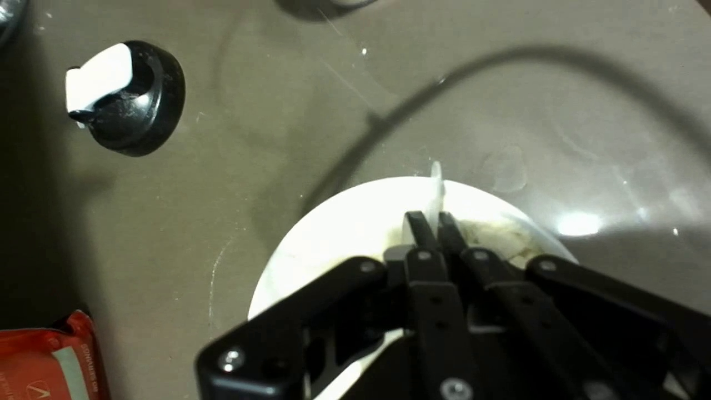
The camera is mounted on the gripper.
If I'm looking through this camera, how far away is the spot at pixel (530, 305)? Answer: 96 mm
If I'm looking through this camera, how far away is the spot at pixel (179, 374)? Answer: 302 mm
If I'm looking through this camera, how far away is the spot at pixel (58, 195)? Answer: 383 mm
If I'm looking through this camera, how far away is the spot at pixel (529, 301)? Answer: 97 mm
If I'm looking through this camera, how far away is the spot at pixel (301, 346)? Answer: 91 mm
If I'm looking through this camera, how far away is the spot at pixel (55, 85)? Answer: 407 mm
